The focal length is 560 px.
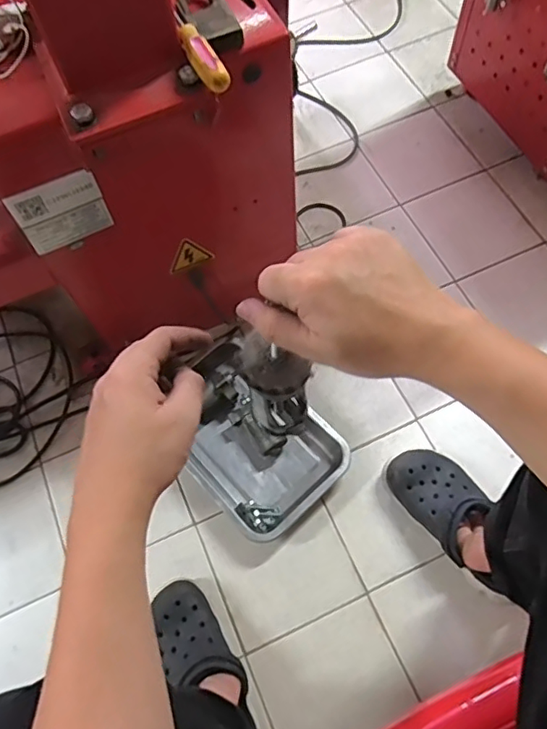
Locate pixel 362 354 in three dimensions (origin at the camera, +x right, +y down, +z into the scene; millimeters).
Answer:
(49, -5, 312)

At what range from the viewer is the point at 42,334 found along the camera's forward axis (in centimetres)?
106.9

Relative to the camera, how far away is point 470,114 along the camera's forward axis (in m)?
1.24

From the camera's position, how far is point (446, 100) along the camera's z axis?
1265mm

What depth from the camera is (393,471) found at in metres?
0.88

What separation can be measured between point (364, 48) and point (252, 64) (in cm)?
90.8

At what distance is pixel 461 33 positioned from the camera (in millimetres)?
1152

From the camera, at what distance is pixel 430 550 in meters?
0.87

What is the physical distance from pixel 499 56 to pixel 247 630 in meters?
1.11

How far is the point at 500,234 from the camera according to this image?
111.5 centimetres

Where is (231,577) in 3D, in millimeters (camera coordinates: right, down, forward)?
(-64, 328, 874)

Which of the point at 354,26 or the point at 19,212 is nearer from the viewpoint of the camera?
the point at 19,212

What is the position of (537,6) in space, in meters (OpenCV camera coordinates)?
(0.444, -0.604, 0.941)

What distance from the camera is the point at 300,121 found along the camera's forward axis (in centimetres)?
127.1

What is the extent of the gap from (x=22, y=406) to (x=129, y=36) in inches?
26.09

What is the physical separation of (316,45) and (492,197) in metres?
0.58

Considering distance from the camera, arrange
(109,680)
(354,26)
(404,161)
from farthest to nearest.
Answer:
(354,26), (404,161), (109,680)

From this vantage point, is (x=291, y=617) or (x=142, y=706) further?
(x=291, y=617)

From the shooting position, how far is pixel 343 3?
142.4 cm

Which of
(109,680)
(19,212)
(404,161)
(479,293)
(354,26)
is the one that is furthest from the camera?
(354,26)

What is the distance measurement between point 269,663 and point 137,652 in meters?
0.61

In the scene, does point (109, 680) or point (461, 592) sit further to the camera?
point (461, 592)

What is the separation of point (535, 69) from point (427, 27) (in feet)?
1.53
